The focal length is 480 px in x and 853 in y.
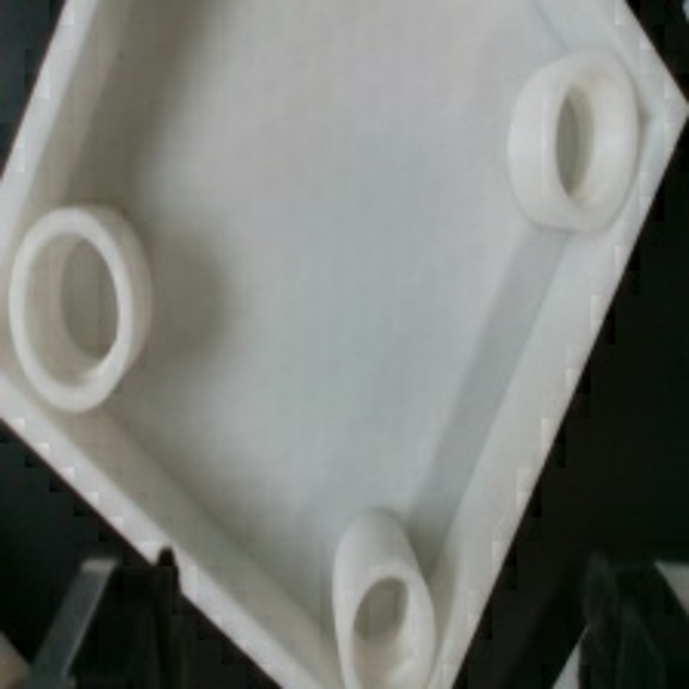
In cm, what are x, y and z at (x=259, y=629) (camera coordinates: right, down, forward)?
(-3.0, 5.4, 16.1)

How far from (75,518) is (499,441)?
0.501 feet

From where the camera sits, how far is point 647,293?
19.8 cm

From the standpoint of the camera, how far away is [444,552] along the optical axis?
19.3 cm

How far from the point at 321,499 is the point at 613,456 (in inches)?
4.81

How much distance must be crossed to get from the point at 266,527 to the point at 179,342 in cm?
4.9

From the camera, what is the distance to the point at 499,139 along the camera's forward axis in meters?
0.179

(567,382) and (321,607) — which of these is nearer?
(567,382)

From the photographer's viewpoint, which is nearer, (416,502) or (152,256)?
(152,256)

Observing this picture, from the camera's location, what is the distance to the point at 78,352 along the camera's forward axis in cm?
15.8

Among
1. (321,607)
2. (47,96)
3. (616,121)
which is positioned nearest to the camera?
(47,96)

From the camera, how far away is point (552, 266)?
0.187m

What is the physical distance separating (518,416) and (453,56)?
77 millimetres

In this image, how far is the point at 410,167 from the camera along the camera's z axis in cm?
17.5

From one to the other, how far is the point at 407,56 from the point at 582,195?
0.067 meters

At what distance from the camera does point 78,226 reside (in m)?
0.134

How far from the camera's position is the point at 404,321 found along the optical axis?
0.180 meters

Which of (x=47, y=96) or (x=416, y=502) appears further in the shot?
(x=416, y=502)

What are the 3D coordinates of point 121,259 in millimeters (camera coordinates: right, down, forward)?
(-65, -13, 139)

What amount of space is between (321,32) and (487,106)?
62 millimetres

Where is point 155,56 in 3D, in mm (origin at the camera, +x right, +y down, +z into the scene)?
(-63, -51, 158)

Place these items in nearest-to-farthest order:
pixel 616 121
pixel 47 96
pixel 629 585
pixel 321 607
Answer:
1. pixel 629 585
2. pixel 47 96
3. pixel 616 121
4. pixel 321 607

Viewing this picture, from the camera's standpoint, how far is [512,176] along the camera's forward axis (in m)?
0.179
